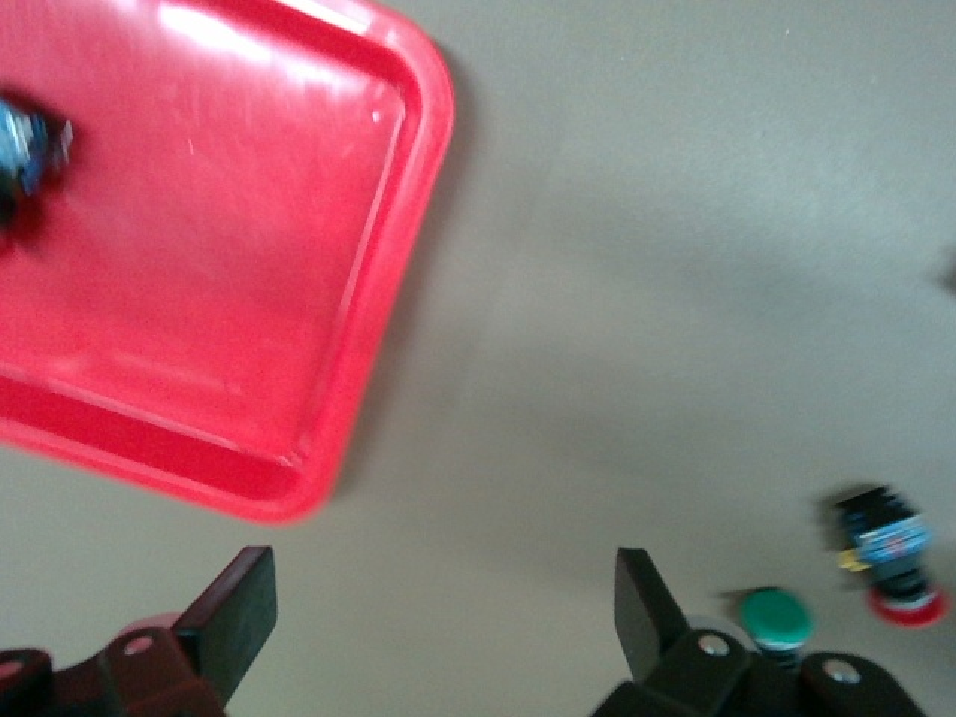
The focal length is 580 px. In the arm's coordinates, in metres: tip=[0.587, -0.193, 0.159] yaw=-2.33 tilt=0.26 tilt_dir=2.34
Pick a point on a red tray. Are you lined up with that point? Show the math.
Red tray: pixel (200, 280)
Spot straight below the gripper: (466, 376)
Offset right in the image ≈ -0.136 m
Offset up in the image ≈ 0.057 m
Image right, in the arm's axes = (cos(yaw), sin(yaw)) = (cos(-2.33), sin(-2.33)) = (-0.688, -0.725)
Image up, in the arm's axes = (-sin(yaw), cos(yaw)) = (0.725, -0.688)
Move = offset right · image right + offset up · image up = -0.136 · (-0.688, -0.725) + 0.057 · (0.725, -0.688) = (0.135, 0.059) m
Goal = tip + move = (0.587, -0.193) + (0.135, 0.059) = (0.722, -0.134) m
Length of the move = √(0.135² + 0.059²) = 0.147 m
Lined up (within 0.02 m)? 0.147 ≥ 0.02, so no
